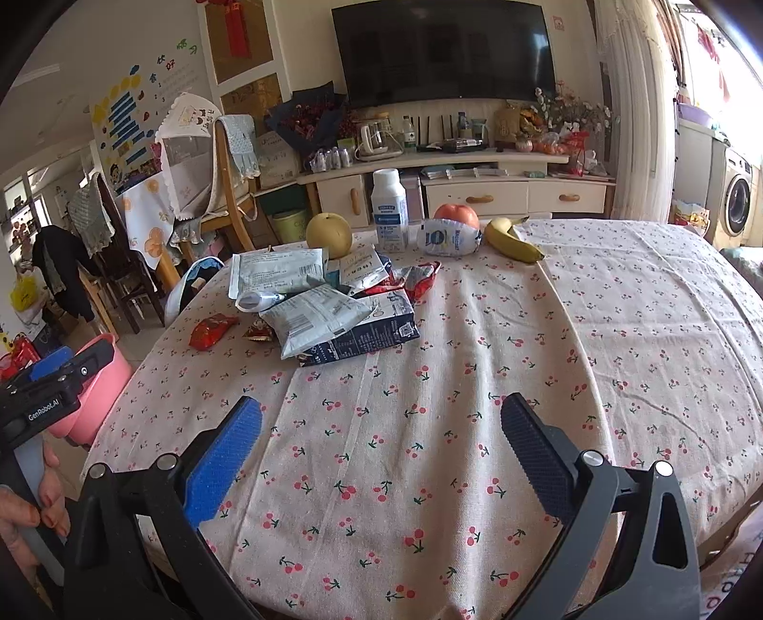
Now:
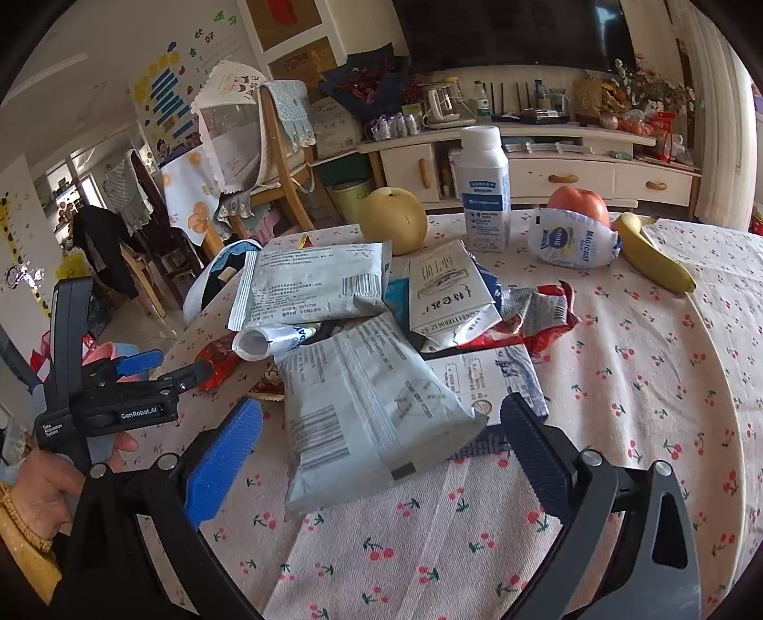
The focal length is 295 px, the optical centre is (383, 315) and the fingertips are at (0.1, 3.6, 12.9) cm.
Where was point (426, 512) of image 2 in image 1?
[357, 379]
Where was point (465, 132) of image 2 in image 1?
[375, 174]
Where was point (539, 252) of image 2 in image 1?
[425, 248]
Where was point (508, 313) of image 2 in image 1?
[397, 278]
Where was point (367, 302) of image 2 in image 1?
[315, 279]
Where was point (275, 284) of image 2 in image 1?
[256, 272]
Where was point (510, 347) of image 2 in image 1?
[395, 291]
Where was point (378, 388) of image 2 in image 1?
[325, 304]
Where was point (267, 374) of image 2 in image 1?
[255, 323]
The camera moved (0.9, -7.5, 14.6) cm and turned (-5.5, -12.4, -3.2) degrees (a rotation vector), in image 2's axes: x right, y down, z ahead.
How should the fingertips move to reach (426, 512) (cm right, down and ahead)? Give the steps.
In image 1: (357, 379)
Lens distortion: too large to triangulate
Depth ≈ 13.5 cm
Right of the camera ≈ 2.4 cm
Down from the camera ≈ 10.8 cm
Offset = (right, down, depth) - fingertips = (2.4, 10.8, 13.5) - (0.1, 3.6, 12.9) = (2.3, 7.2, 0.6) cm
Between the fingers? no
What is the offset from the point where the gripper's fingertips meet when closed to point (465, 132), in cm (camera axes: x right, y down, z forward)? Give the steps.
In image 1: (375, 174)
Lens distortion: too large to triangulate
Depth ≈ 23.6 cm
Right of the camera ≈ 7.9 cm
Down from the camera ≈ -17.7 cm
Offset = (right, down, depth) - fingertips = (7.9, -17.7, 23.6) - (0.1, 3.6, 12.9) = (7.8, -21.3, 10.7) cm
Between the fingers? no
